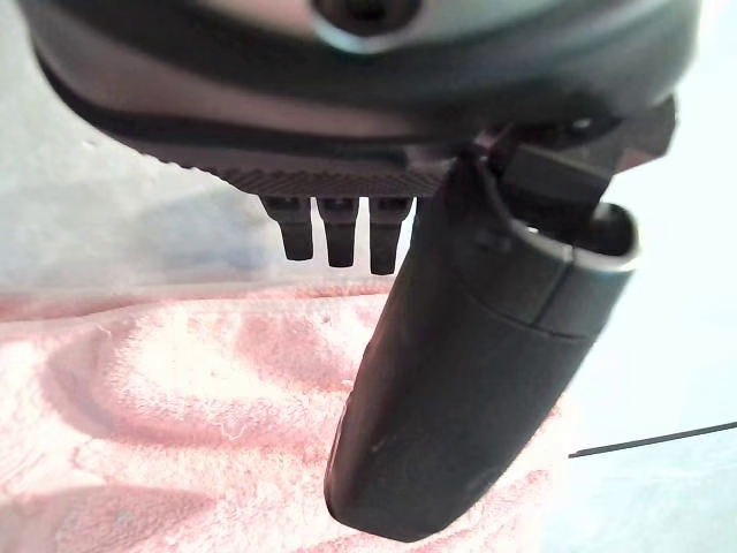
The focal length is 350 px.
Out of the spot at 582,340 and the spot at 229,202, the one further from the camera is the spot at 229,202.
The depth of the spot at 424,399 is 62 millimetres.
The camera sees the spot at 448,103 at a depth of 45 millimetres.
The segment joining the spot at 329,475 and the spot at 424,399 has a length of 49 millimetres.
